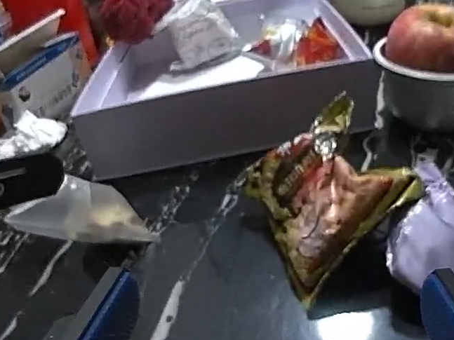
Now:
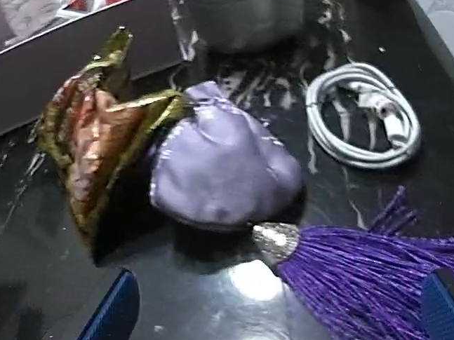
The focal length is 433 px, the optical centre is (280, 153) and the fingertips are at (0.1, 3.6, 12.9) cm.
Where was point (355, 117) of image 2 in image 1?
out of view
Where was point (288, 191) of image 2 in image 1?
out of view
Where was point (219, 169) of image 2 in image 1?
out of view
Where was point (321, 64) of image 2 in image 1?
out of view
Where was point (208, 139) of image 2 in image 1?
[445, 221]
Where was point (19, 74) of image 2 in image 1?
[214, 112]
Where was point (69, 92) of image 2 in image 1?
[300, 149]
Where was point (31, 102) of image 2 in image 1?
[217, 141]
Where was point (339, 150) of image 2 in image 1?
out of view
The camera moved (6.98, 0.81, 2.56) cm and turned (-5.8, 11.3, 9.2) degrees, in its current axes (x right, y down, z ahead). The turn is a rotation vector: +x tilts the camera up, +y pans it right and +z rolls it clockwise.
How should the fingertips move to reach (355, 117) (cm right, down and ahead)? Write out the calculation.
In image 1: out of view, so can't triangulate
Depth by eye ≈ 22.9 cm
Right of the camera = (x - centre x) × depth / focal length = (355 - 280) × 22.9 / 433 = 4.0 cm
Down from the camera = (y - centre y) × depth / focal length = (117 - 153) × 22.9 / 433 = -1.9 cm
Offset = (right, down, depth) - fingertips = (4.0, -1.9, 22.9) - (0.1, 3.6, 12.9) = (3.9, -5.5, 10.0) cm
Between the fingers? no
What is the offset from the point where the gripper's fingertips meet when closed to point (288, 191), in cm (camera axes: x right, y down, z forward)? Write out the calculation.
In image 1: out of view, so can't triangulate
Depth by eye ≈ 18.0 cm
Right of the camera = (x - centre x) × depth / focal length = (288 - 280) × 18.0 / 433 = 0.3 cm
Down from the camera = (y - centre y) × depth / focal length = (191 - 153) × 18.0 / 433 = 1.6 cm
Offset = (right, down, depth) - fingertips = (0.3, 1.6, 18.0) - (0.1, 3.6, 12.9) = (0.2, -2.0, 5.1) cm
Between the fingers? no
